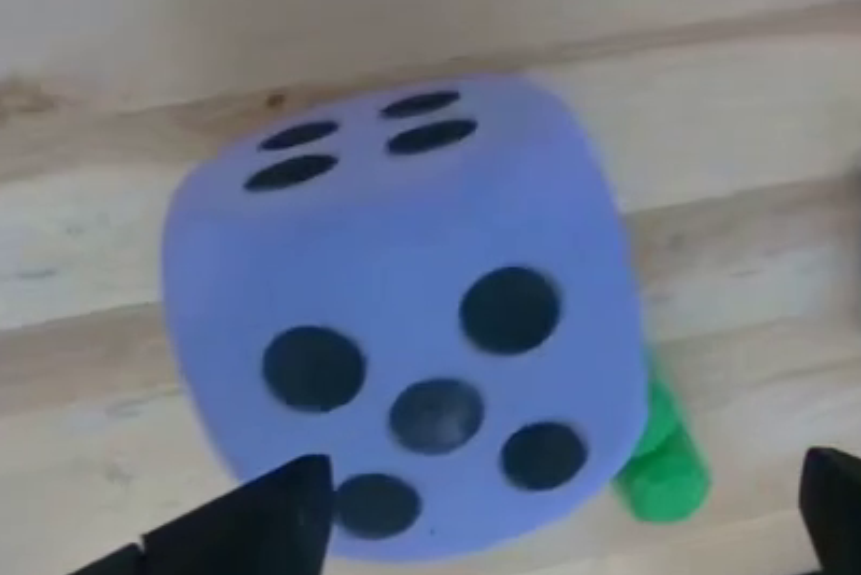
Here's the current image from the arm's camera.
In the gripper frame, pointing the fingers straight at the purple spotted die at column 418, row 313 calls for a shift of 2.3 centimeters to the left and 2.4 centimeters up.
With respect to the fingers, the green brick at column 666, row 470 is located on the right.
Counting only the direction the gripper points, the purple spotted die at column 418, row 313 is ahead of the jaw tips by 0.8 centimeters.
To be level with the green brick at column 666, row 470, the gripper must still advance 8.5 centimeters.
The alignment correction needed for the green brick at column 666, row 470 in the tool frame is 3.9 centimeters to the right and 4.8 centimeters down.
